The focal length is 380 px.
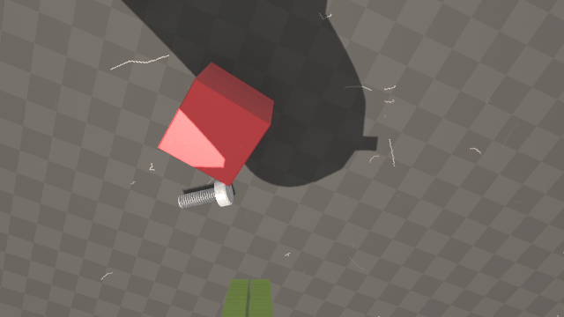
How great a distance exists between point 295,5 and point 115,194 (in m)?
0.18

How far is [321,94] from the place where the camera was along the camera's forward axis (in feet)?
0.80

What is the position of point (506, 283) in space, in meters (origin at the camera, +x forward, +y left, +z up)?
(0.309, -0.184, -0.102)

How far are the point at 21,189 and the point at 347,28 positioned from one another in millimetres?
260

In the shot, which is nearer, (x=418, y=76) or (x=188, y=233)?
(x=418, y=76)

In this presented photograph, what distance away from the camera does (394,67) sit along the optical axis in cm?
23.6

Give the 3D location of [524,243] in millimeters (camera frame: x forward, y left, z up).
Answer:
(291, -188, -66)

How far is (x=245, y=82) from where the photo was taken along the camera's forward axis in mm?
242

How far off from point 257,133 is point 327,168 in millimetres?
78

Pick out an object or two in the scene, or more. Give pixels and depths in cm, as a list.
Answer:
- bolt [208,195]: 26.3 cm
- block [218,124]: 20.5 cm

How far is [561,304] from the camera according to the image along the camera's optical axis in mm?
317

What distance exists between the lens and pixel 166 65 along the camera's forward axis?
239mm

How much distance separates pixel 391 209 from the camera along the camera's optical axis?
0.28 metres

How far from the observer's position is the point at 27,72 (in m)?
0.24

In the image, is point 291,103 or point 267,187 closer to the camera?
point 291,103

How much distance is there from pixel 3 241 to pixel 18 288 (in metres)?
0.05

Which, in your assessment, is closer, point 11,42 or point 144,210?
point 11,42

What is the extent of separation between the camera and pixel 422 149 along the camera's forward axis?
0.851 ft
